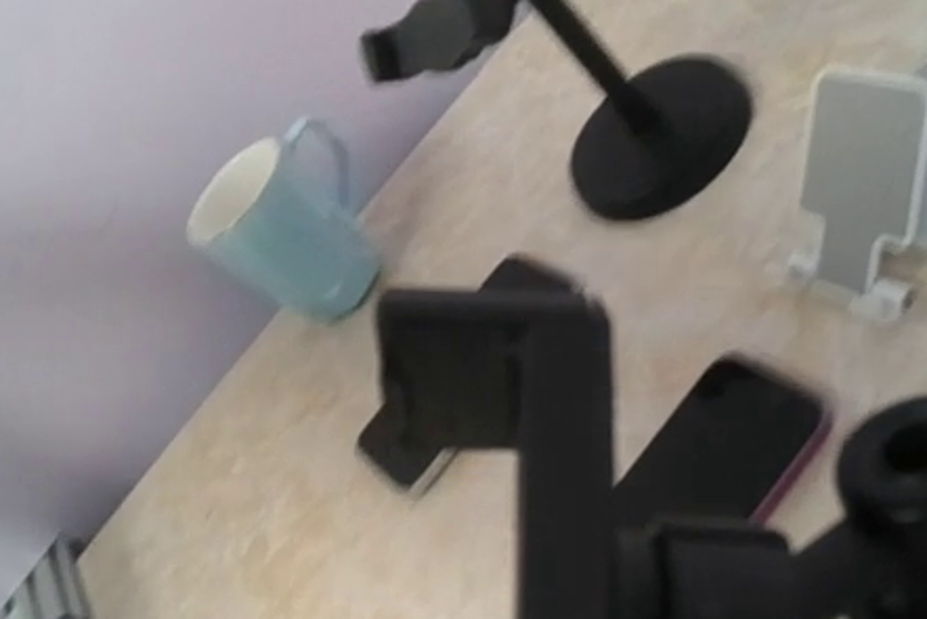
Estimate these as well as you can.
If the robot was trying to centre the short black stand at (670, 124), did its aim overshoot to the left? yes
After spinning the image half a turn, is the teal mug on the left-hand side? no
